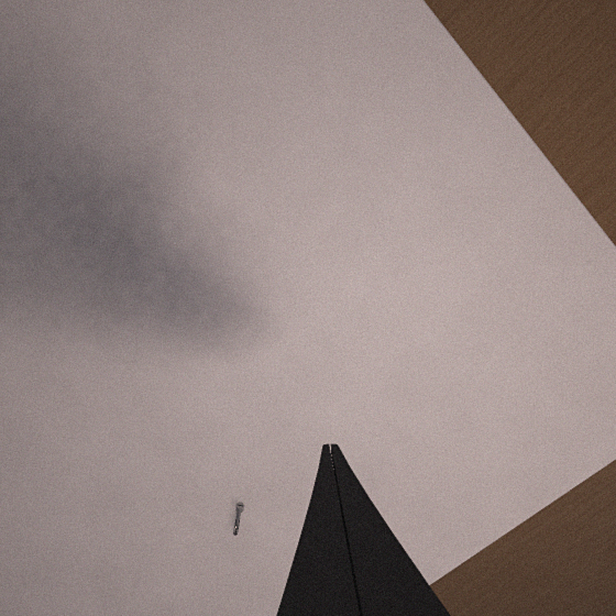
**To aim at the bolt, where should the TCP go, across and up or down (centimeters)?**
left by 6.7 cm and down by 12.9 cm

**how far left-right is the spot at pixel (222, 375) relative to the hand
Measure in centimeters.**
left by 7.5 cm

**So how far away from us is the bolt in this picture (centimeters)?**
26.9 cm

**In the wrist camera's image, what's the vertical gap between the spot at pixel (523, 220) and the gripper's pointing direction (centimeters)?**
up by 11.3 cm

**How far do I shift left or right to line up with the spot at pixel (523, 220) (centimeters)?**
right by 14.0 cm

